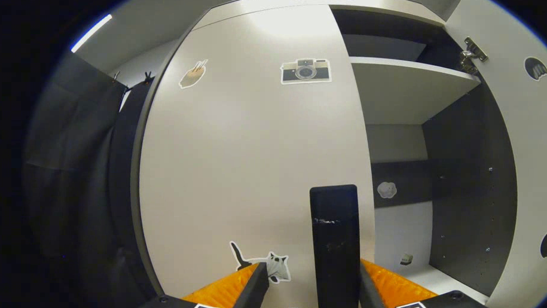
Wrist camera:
From the camera, how far is the spot at (x=182, y=148) in centimeters? Number only.
Answer: 19.2
Find the distance between the spot at (x=424, y=122) and the camera. Report lengths in centimeters. Number only.
Answer: 34.7
does the camera sit more than 7 cm from the spot at (x=355, y=134)
Return a boolean.
Answer: true
Which one is more in the foreground, the spot at (x=256, y=95) or the spot at (x=299, y=262)?
Answer: spot at (x=299, y=262)
The spot at (x=341, y=166) is how far from the camera in centimeters? Number only.
Answer: 14.4
